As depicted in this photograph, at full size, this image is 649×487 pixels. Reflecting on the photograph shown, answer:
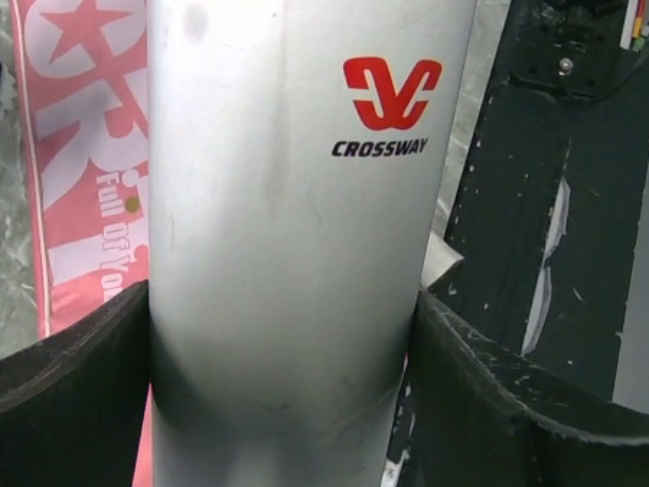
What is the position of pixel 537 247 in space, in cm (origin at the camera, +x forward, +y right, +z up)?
(37.2, 13.9, -0.2)

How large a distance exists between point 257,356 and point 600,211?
333 mm

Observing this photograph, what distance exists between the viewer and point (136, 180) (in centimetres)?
38.7

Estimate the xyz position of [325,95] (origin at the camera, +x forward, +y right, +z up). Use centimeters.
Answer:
(9.0, 0.0, 2.4)

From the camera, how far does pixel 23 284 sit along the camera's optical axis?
39.8 centimetres

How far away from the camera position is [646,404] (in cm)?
33.2

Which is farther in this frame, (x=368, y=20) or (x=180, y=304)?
(x=180, y=304)

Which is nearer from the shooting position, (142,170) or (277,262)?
(277,262)

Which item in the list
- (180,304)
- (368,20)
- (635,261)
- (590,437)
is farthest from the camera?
(635,261)

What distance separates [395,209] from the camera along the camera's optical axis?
0.105m

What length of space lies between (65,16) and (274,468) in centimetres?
43.7

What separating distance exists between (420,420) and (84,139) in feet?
1.164

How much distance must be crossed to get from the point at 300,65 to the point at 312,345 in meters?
0.052

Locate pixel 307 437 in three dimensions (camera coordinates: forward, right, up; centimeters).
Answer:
(11.9, -0.4, -4.1)

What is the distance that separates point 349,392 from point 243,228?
0.043 m

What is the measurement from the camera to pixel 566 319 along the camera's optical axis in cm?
35.3

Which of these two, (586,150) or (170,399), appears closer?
(170,399)

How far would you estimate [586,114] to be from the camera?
402 mm

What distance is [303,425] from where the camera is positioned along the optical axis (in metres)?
0.117

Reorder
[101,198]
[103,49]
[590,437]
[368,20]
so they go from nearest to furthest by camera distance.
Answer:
1. [590,437]
2. [368,20]
3. [101,198]
4. [103,49]

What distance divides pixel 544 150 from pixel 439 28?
33.3cm

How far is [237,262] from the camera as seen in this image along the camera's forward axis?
0.102 m

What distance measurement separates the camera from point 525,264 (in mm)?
368
